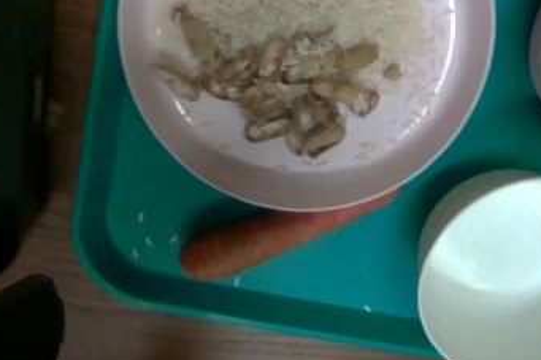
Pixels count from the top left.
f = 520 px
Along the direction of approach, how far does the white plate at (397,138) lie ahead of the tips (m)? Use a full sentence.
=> Only counting the approach direction, the white plate at (397,138) is forward of the fingertip plane by 0.179 m.
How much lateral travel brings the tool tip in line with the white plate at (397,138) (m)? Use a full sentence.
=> The left/right gap between the gripper fingers and the white plate at (397,138) measures 0.049 m right.
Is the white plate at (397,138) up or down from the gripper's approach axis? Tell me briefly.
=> Move down.
